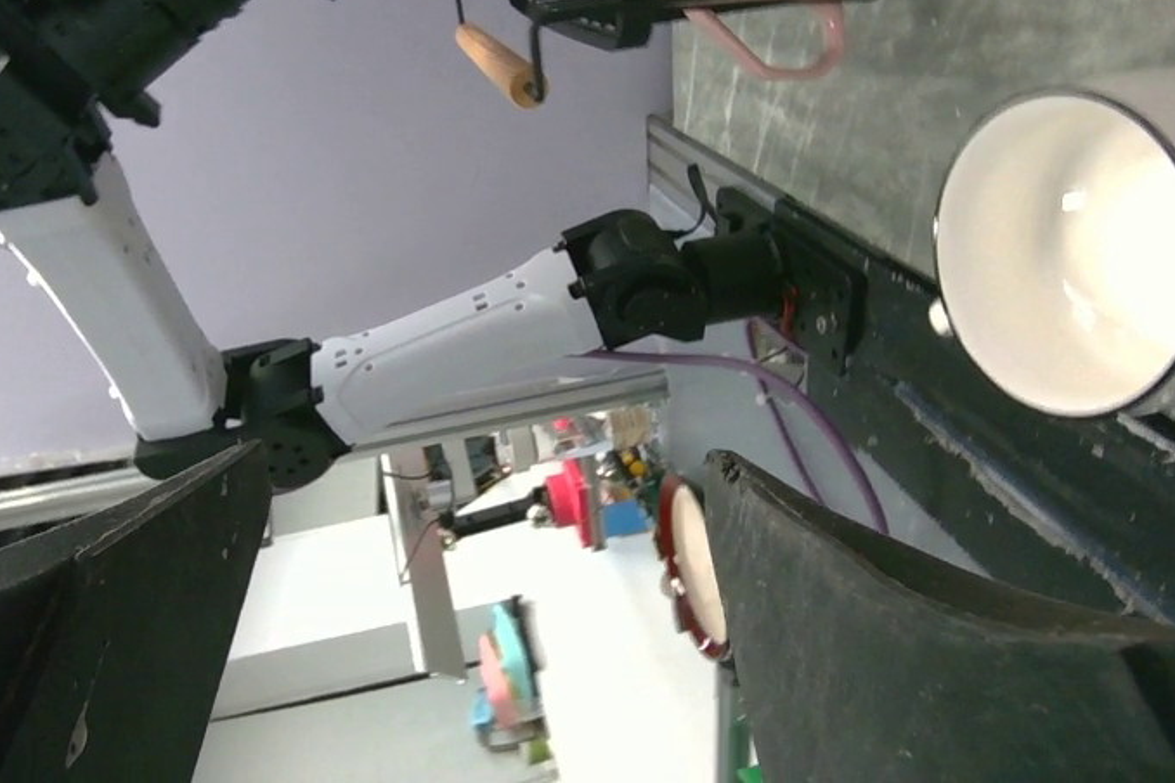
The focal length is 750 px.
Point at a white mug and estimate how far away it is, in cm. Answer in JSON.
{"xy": [1087, 193], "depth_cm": 27.6}
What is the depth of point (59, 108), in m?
0.344
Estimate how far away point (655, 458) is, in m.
0.974
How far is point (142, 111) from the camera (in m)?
0.367
